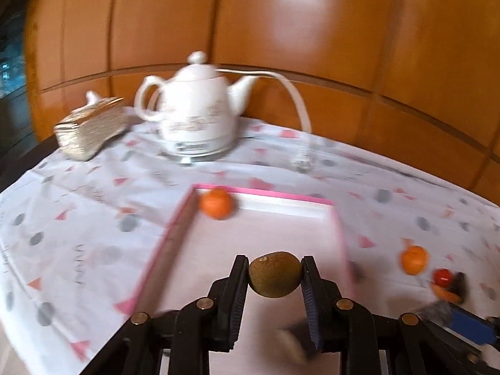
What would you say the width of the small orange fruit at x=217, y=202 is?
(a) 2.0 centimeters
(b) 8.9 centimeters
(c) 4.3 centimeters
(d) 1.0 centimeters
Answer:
(c) 4.3 centimeters
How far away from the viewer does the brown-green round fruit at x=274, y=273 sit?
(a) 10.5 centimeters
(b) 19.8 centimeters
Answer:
(a) 10.5 centimeters
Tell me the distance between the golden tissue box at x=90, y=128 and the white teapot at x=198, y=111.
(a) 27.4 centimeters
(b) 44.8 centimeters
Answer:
(a) 27.4 centimeters
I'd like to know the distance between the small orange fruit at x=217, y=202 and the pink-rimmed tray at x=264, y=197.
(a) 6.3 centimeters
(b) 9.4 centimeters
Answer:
(a) 6.3 centimeters
